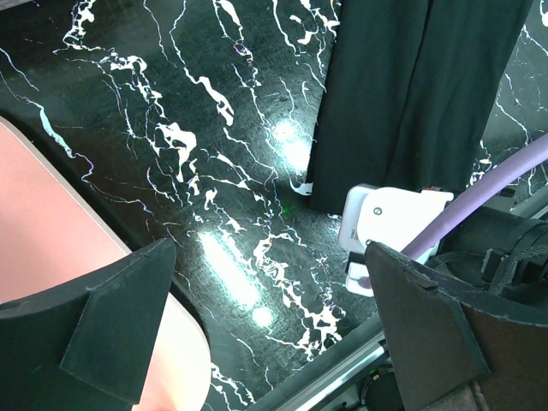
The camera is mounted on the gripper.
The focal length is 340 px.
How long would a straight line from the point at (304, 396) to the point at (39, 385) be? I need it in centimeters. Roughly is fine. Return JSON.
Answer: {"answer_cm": 39}
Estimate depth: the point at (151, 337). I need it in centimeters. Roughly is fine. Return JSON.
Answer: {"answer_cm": 12}
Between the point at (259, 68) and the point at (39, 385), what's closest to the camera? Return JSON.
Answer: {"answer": "point at (39, 385)"}
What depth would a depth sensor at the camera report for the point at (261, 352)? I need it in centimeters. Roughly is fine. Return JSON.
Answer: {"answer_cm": 38}
